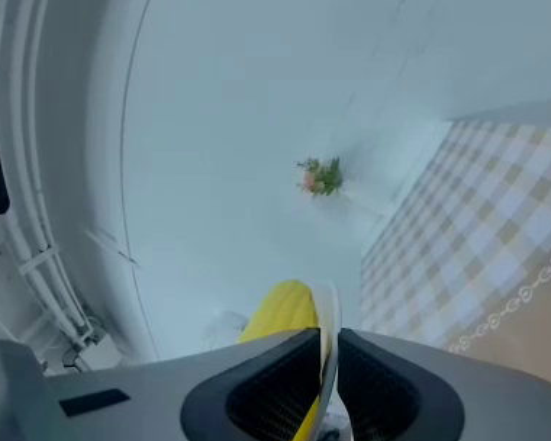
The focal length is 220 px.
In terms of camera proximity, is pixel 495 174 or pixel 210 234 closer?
pixel 495 174

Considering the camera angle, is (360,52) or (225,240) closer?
(360,52)

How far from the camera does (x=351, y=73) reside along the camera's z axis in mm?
634

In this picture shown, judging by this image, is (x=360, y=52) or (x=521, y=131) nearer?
(x=521, y=131)

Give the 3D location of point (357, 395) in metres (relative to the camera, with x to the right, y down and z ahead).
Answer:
(0.032, 0.080, 0.078)

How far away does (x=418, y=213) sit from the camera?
18.55 inches

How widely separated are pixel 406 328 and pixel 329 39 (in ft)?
2.864

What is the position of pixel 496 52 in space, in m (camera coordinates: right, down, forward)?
(0.692, -0.582, 0.377)

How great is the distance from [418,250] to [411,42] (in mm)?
681

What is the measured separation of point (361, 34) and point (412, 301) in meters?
0.816

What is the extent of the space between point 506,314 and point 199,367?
0.253 meters

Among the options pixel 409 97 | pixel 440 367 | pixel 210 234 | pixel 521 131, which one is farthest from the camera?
pixel 210 234

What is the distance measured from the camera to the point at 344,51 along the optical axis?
613 millimetres

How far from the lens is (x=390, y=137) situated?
2.183 feet

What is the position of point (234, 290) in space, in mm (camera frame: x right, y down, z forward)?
(-255, 417, 1315)

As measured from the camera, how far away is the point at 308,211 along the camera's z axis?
926 mm

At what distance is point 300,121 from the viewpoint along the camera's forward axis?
2.546 feet

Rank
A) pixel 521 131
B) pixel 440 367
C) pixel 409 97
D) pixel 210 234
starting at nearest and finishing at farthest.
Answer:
pixel 440 367 < pixel 521 131 < pixel 409 97 < pixel 210 234

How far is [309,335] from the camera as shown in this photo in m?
0.096

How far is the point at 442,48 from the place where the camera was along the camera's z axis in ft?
1.527

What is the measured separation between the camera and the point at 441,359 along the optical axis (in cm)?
5.7

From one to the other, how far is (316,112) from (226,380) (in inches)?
32.37

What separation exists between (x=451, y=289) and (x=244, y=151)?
876 millimetres
